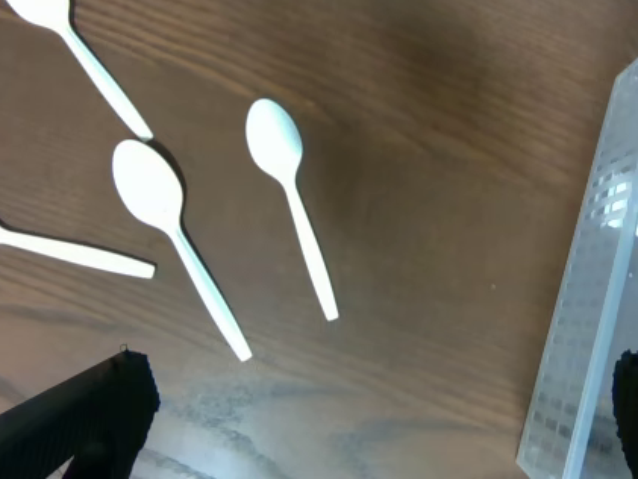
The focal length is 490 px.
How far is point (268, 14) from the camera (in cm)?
37.9
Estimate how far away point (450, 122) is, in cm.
38.4
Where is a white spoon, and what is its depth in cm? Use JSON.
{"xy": [275, 143], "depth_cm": 35.8}
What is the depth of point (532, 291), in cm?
36.9
